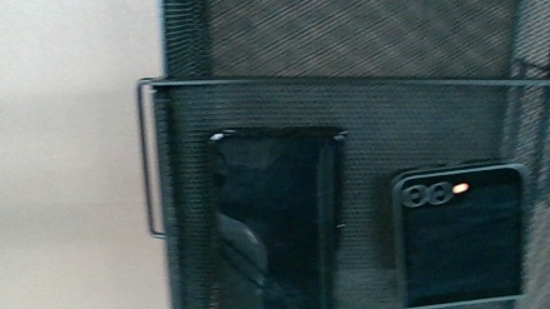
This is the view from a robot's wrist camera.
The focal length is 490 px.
Trimming the picture from its right side, which would disappear sooner: the long slim black phone located at (x=275, y=253) or the small squarish black phone located at (x=462, y=237)?
the small squarish black phone
If this image were mirrored left-to-right, would the long slim black phone located at (x=275, y=253) then be to the left or right of the small squarish black phone located at (x=462, y=237)?
right
